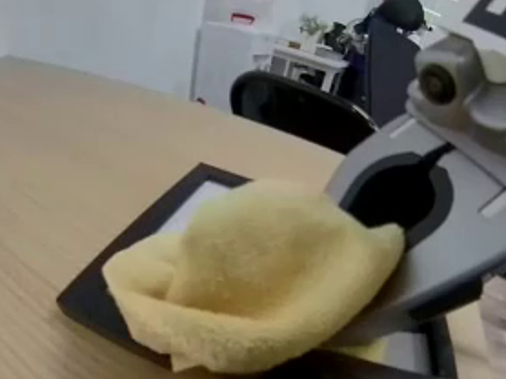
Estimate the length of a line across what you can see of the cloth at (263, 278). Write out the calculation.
Real size ≈ 5.4 cm
Edge pixels: (220, 194), (303, 354)
Size in the image = √((303 − 220)² + (354 − 194)²) = 180 px
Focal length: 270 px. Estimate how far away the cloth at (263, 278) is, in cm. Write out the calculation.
Distance from the camera = focal length × real size / size in the image = 270 × 5.4 / 180 = 8.1 cm
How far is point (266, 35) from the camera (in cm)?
116.8
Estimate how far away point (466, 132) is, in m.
0.095
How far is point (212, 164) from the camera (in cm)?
25.3
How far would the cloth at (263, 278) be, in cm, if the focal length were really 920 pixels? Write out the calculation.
Distance from the camera = focal length × real size / size in the image = 920 × 5.4 / 180 = 27.6 cm
